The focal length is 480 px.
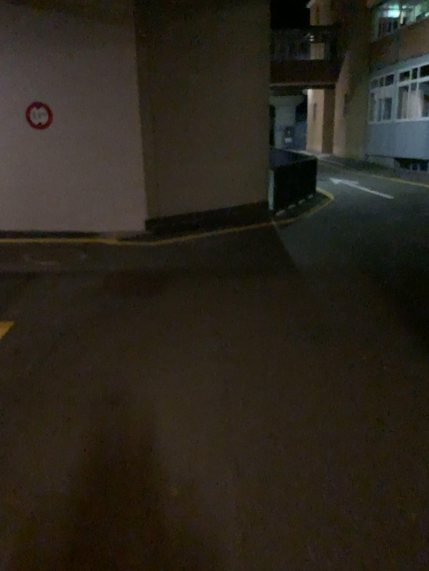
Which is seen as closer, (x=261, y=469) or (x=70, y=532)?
(x=70, y=532)

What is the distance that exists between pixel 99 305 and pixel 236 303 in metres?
1.26

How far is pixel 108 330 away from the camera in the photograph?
3.91 m

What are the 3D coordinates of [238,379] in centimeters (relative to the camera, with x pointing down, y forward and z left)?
(60, 309, -16)

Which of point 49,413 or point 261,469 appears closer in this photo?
point 261,469

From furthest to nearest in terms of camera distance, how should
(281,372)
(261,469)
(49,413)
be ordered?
(281,372) > (49,413) > (261,469)

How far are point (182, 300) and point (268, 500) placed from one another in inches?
106

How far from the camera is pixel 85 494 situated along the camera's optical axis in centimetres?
211

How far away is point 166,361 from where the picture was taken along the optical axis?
11.0ft

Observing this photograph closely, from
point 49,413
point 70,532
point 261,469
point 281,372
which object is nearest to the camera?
point 70,532

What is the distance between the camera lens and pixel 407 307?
13.9ft

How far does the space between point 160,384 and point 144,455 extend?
0.73 meters

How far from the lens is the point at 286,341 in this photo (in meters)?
3.64

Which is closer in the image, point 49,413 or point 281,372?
point 49,413

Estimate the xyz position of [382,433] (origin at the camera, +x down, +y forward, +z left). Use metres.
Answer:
(0.76, 2.49, -0.86)

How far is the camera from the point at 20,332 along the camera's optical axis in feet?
12.7

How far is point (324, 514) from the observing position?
198cm

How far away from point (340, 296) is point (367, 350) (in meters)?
1.18

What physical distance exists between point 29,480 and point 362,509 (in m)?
1.46

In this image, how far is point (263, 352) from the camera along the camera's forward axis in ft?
11.4

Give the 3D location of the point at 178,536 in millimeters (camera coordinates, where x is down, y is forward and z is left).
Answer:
(966, 1872, 139)

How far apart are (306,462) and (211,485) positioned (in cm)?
47

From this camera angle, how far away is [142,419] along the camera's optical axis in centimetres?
265
